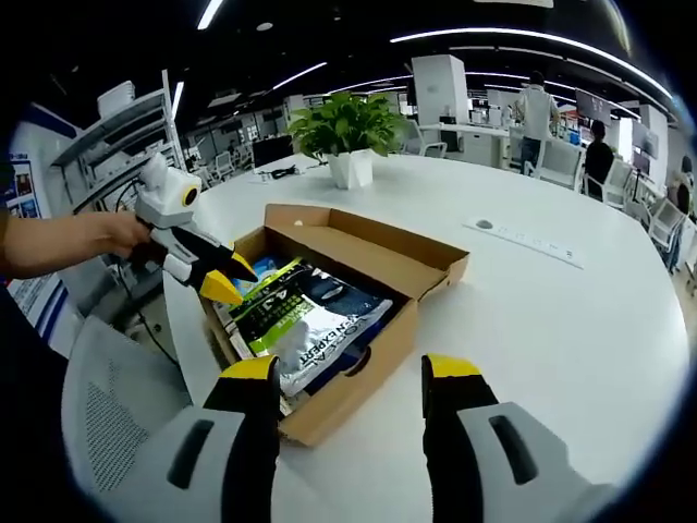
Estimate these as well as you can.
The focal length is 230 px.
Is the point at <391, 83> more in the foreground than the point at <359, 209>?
nope
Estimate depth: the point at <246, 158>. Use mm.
5455 millimetres
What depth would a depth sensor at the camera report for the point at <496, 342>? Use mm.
225 millimetres
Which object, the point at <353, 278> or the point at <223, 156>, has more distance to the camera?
the point at <223, 156>
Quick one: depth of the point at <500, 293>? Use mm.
286 millimetres
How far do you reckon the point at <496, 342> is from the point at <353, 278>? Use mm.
194 millimetres
